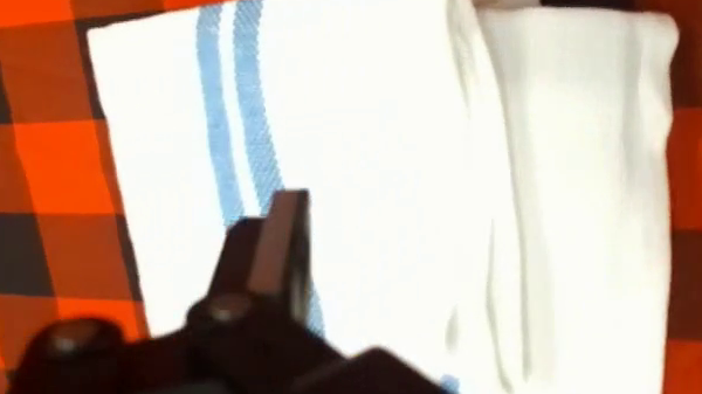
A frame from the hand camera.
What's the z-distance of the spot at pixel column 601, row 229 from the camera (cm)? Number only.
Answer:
26.7
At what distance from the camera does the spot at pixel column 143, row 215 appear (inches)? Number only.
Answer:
12.8
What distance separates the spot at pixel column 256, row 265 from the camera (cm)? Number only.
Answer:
13.3
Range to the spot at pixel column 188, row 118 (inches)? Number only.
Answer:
11.7
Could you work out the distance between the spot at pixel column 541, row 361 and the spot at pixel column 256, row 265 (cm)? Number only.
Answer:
18.3
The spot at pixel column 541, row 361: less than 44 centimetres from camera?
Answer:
Yep
